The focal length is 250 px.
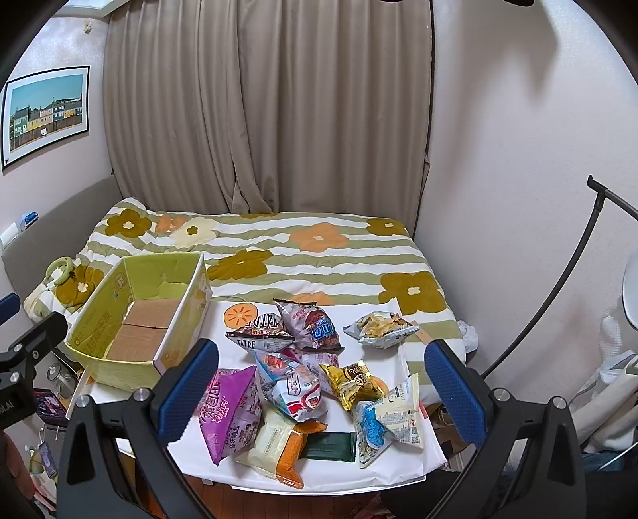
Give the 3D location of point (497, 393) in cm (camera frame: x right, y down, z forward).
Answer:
(6.5, 4.4, 6.4)

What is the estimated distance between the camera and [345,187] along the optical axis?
4.825 feet

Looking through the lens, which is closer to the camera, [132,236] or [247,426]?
[247,426]

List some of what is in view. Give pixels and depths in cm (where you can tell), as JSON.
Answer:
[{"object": "white table", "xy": [399, 463], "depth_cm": 26.8}, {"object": "green cardboard box", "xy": [120, 373], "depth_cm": 27.8}, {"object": "black stand pole", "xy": [558, 288]}]

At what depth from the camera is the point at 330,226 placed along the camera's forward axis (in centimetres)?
127.8

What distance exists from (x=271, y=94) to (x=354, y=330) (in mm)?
1289

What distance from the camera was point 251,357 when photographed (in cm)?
44.6

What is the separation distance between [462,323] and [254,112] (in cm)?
150.5

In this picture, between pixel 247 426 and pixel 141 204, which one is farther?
pixel 141 204

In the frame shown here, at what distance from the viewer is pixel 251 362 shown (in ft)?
1.44

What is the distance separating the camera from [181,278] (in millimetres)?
540

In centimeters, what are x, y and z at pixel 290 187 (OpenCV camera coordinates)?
(-17.9, -53.0, 145.6)

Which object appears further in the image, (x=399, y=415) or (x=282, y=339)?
(x=282, y=339)

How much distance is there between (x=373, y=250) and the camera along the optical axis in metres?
1.13

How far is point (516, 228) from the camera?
595 millimetres

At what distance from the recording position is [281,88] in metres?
1.08

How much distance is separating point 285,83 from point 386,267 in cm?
115.5

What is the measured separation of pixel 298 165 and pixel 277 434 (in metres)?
1.36
